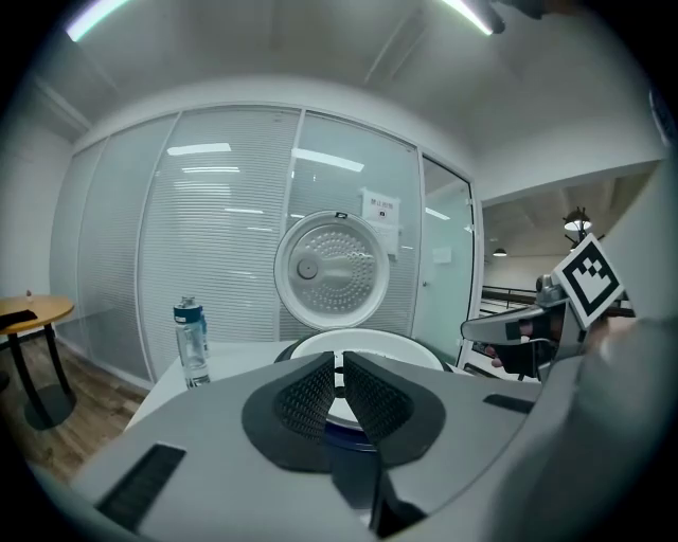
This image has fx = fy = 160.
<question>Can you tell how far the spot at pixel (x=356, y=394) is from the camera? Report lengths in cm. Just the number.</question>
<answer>8.8</answer>
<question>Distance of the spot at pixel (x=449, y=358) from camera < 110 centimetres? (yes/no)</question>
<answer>no</answer>
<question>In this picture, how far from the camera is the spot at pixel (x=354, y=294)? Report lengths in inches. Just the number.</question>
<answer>14.6</answer>
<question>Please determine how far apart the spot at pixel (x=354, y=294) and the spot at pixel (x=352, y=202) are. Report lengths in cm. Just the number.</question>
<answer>91.1</answer>
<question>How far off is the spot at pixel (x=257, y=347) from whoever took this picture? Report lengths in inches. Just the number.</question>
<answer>24.1</answer>
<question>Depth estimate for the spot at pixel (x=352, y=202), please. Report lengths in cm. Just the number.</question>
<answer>108.7</answer>
